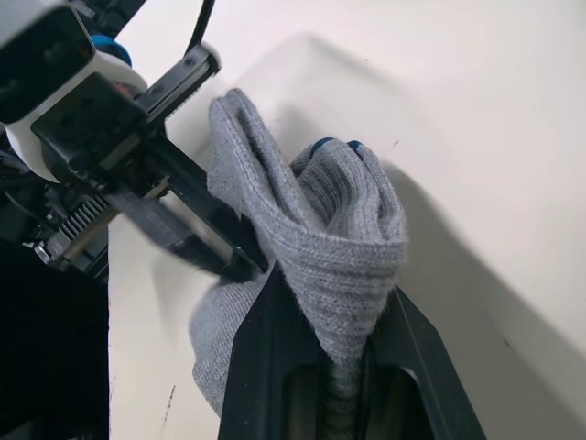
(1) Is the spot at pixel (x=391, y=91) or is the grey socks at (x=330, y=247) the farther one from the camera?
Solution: The spot at pixel (x=391, y=91), by depth.
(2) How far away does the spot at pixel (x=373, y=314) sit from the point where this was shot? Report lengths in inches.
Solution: I'd estimate 2.4 in.
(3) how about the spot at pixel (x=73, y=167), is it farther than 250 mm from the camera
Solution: No
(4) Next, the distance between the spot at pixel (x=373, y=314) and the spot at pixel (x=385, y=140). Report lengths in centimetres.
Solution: Straight line: 11.6 cm.
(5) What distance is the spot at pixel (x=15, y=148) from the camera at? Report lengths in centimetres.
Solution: I'd estimate 14.9 cm.
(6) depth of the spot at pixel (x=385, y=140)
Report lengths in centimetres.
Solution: The camera is 16.0 cm from the spot at pixel (x=385, y=140).
